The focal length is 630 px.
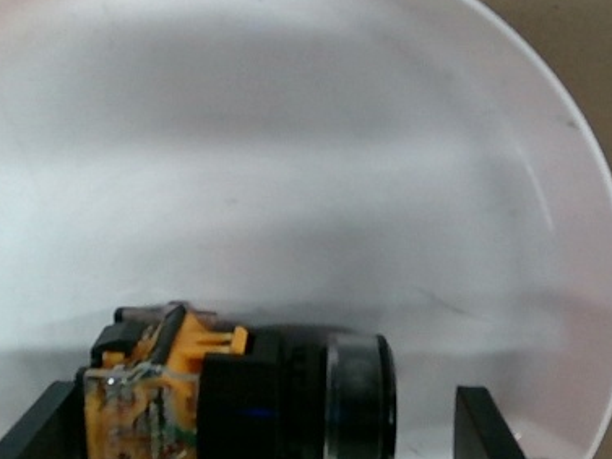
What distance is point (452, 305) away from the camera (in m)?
0.158

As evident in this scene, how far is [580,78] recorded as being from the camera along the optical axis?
14.2 cm

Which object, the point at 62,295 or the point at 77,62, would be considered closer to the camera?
the point at 77,62

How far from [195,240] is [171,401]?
0.120 ft

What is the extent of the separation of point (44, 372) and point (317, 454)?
0.072 m

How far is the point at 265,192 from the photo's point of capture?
0.146 meters

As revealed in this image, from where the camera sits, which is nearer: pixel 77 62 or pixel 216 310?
pixel 77 62

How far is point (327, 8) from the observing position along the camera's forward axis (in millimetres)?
128

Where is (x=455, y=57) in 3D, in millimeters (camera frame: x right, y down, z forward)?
(32, -36, 129)

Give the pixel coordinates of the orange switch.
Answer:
[184,406]

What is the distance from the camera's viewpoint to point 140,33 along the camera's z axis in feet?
0.427

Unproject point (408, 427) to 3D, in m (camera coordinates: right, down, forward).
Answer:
(0.027, 0.052, 0.170)

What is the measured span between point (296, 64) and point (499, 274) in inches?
2.78

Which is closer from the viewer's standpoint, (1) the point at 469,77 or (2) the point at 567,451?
(1) the point at 469,77

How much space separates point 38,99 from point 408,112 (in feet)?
0.266

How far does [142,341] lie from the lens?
144 mm

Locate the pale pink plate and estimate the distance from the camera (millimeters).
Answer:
[200, 106], 138 millimeters

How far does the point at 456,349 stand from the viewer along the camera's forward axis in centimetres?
16.2

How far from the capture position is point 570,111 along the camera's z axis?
0.123 m
